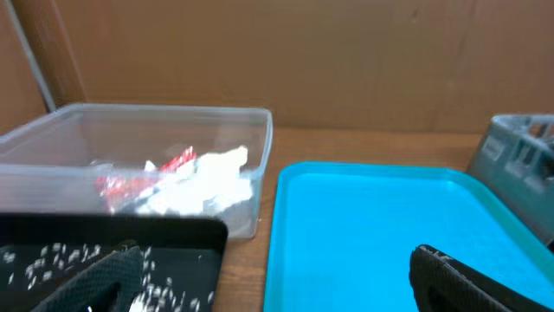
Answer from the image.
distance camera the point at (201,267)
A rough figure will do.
29 cm
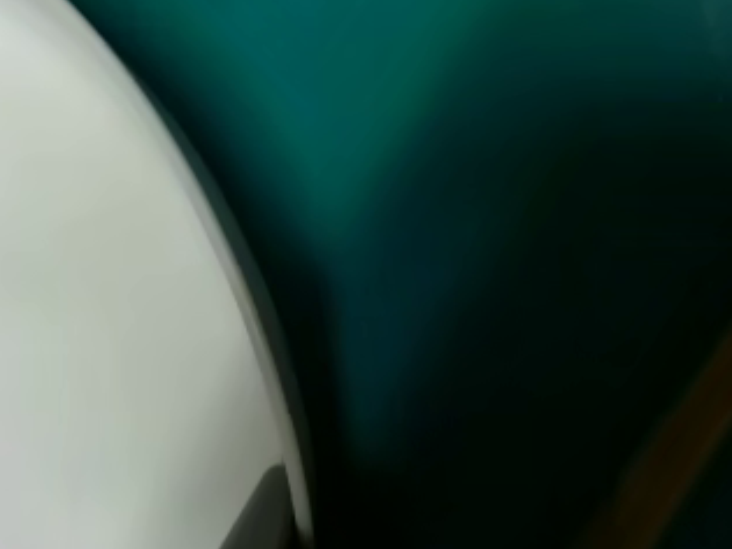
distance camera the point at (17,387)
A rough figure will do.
12 cm
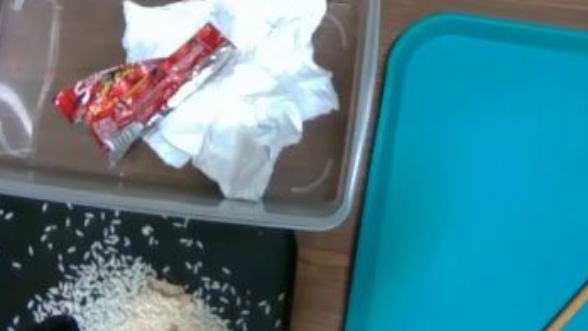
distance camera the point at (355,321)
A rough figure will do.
42 cm
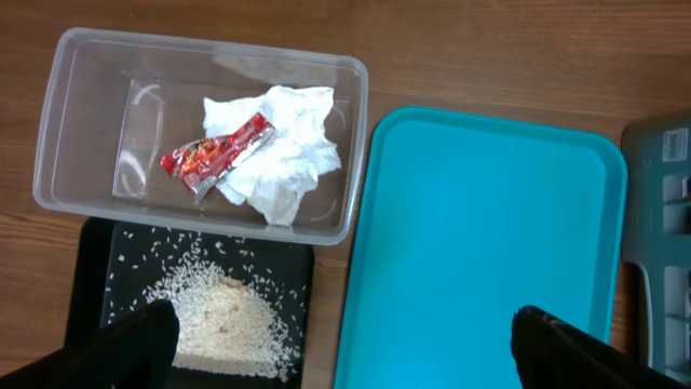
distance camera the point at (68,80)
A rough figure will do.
36 cm
